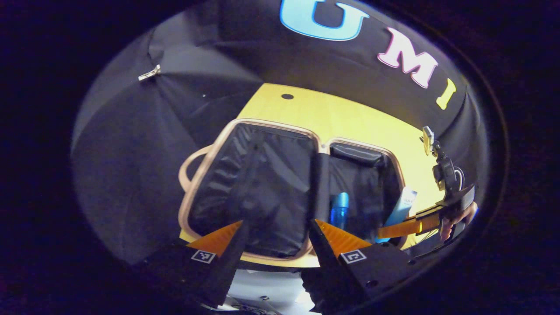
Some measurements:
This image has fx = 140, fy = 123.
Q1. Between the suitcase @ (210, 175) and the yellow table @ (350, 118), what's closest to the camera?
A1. the suitcase

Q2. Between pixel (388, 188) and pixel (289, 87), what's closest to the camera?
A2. pixel (388, 188)

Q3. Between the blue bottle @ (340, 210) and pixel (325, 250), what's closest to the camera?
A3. pixel (325, 250)

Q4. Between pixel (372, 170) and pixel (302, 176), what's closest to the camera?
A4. pixel (302, 176)

